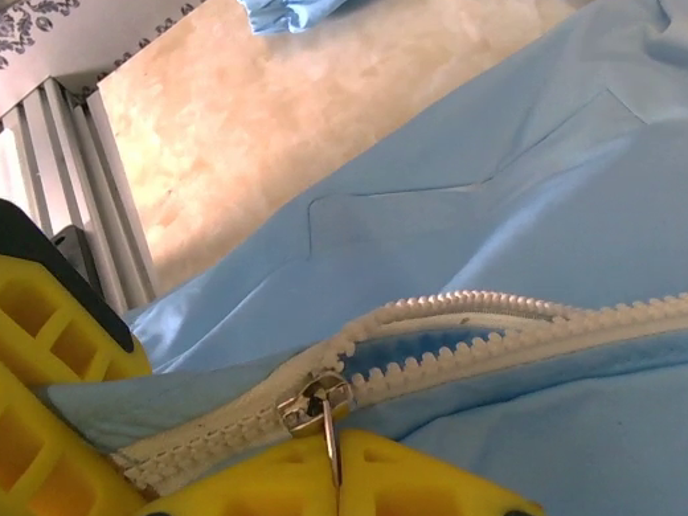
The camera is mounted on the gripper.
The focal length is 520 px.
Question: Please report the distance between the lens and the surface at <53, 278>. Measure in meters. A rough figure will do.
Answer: 0.10 metres.

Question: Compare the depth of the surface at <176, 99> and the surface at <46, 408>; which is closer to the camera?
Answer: The surface at <46, 408>.

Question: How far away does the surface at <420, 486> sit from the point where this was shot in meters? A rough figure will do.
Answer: 0.07 metres.

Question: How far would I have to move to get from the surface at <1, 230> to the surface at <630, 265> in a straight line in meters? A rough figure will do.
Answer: 0.21 metres.

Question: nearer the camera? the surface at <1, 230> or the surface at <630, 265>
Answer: The surface at <1, 230>.

